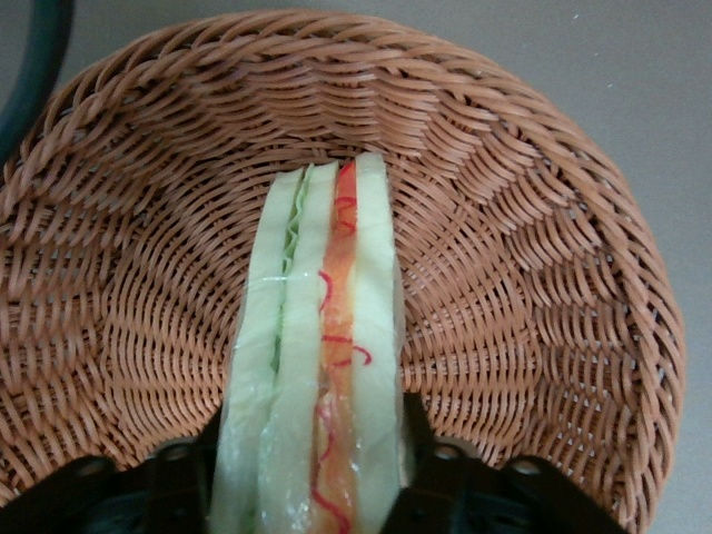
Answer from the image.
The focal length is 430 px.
How far away from the viewer does the surface at 323,191 sit?
A) 16 cm
B) 9 cm
C) 5 cm
D) 29 cm
A) 16 cm
Relative to the camera, is the sandwich near 318,334 nearer than the surface at 58,328?
A) Yes
B) No
A) Yes
Which object lies further away from the lens, the surface at 694,194 or the surface at 613,357?
A) the surface at 694,194
B) the surface at 613,357
A) the surface at 694,194
Report the depth value at the surface at 142,367.
A) 46 cm
B) 22 cm
B) 22 cm
Which sits closer to the camera, the surface at 344,221 or the surface at 115,361, in this frame?
A) the surface at 344,221
B) the surface at 115,361
A) the surface at 344,221
